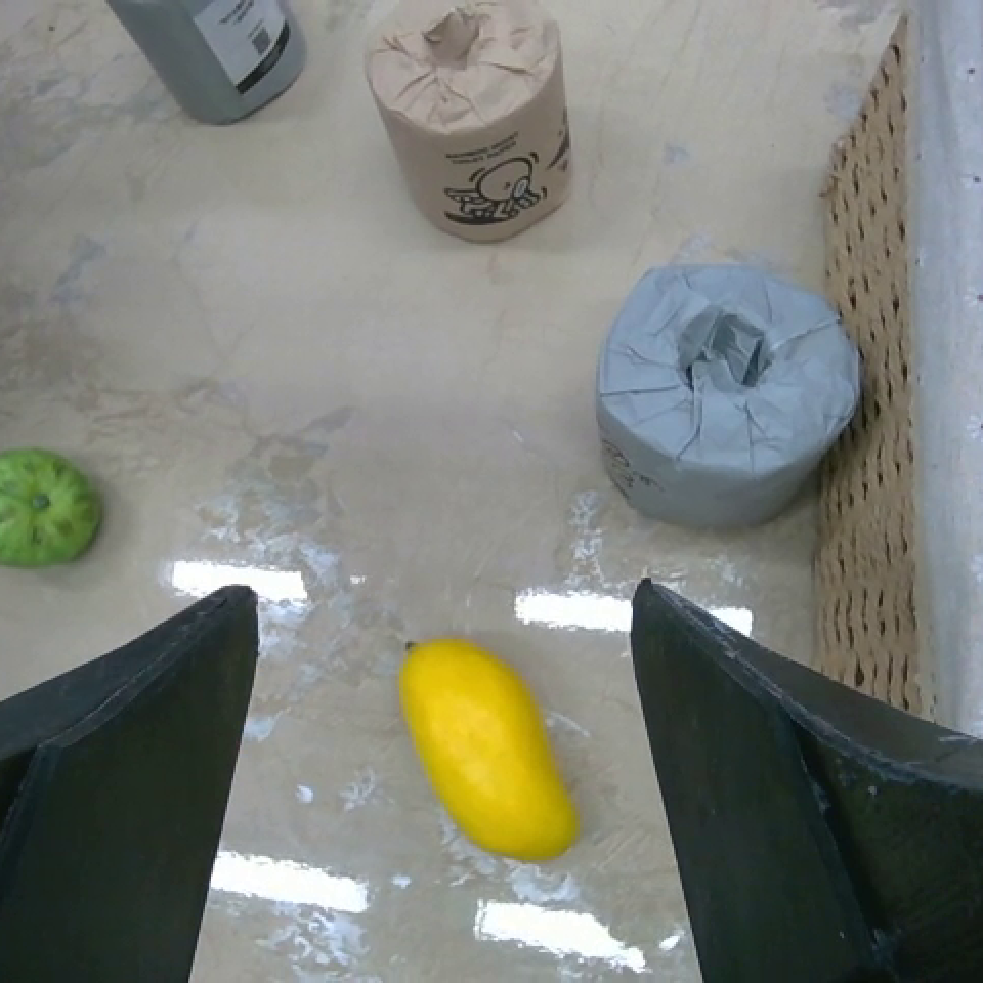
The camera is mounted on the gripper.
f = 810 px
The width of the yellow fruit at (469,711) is 61mm.
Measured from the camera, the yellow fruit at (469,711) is 388mm away.
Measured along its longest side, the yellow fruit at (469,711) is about 111mm.
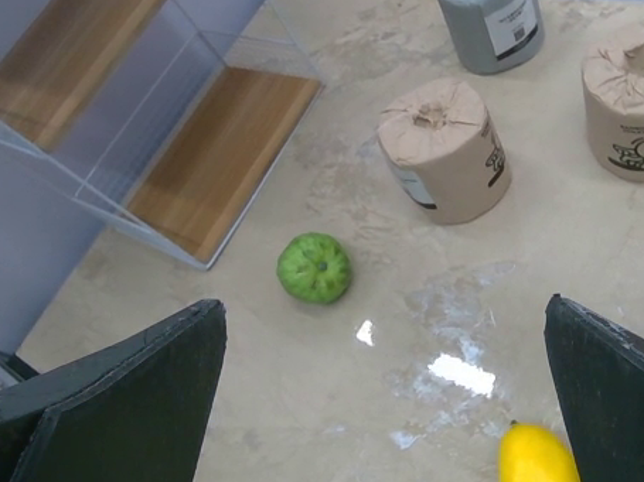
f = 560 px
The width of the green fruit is 73mm.
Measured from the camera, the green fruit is 552mm away.
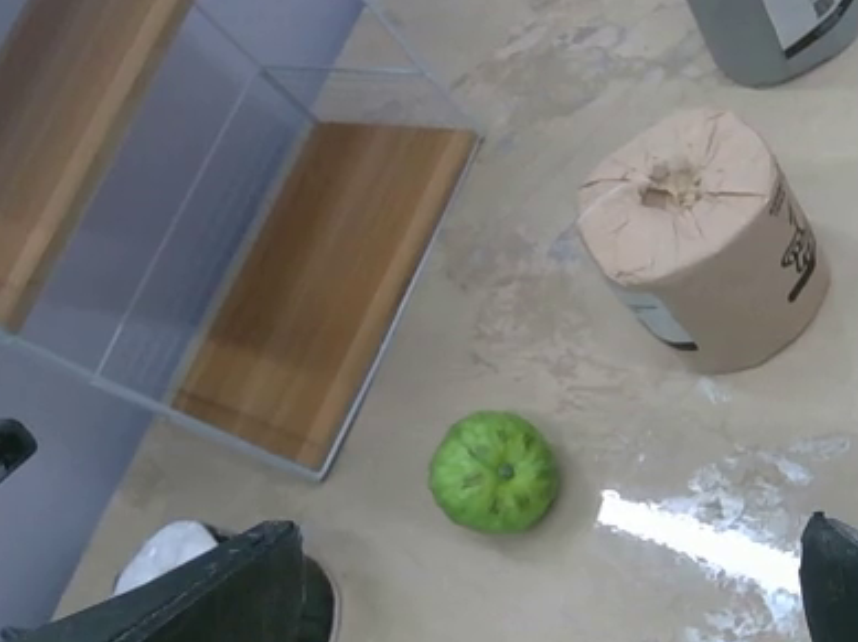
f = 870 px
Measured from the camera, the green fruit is 493mm away.
